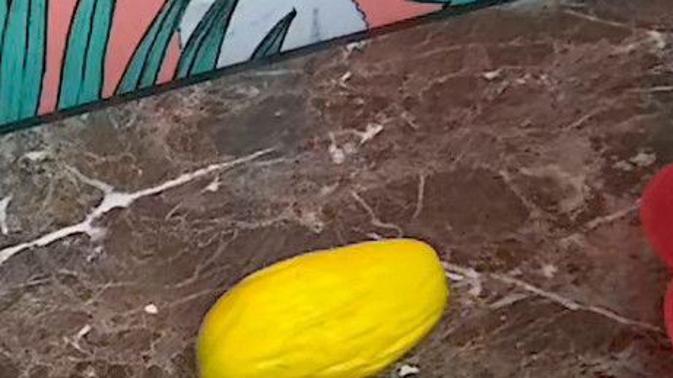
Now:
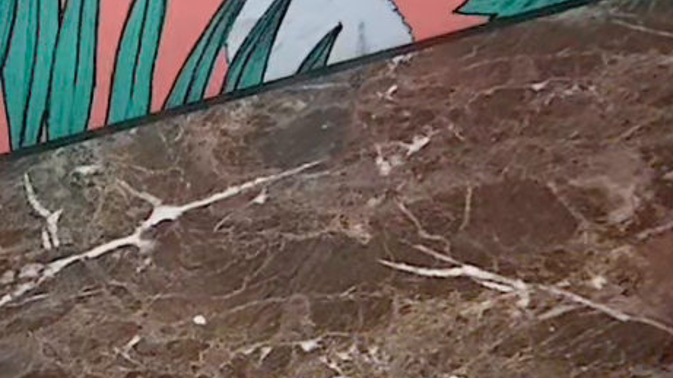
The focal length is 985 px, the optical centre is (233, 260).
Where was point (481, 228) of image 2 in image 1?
[433, 217]
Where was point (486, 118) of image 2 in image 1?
[439, 107]
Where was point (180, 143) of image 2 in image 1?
[132, 129]
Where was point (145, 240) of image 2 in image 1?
[96, 228]
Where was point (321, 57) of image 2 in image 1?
[275, 43]
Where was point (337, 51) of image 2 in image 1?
[291, 37]
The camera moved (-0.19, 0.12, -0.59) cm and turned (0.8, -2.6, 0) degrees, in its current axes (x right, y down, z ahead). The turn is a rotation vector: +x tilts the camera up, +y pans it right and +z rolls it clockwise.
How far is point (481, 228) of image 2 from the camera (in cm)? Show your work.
Same point in image 1: (433, 217)
Lens distortion: small
Corrected for the turn = (433, 217) rotated by (-0.8, 2.6, 0) degrees = (480, 230)
Shift in y = 230 - 228 = 2 px, too small to triangulate
Depth ~ 55.5 cm
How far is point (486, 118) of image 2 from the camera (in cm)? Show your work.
Same point in image 1: (439, 107)
Lens distortion: small, but non-square pixels can throw off triangulation
Depth ~ 62.0 cm
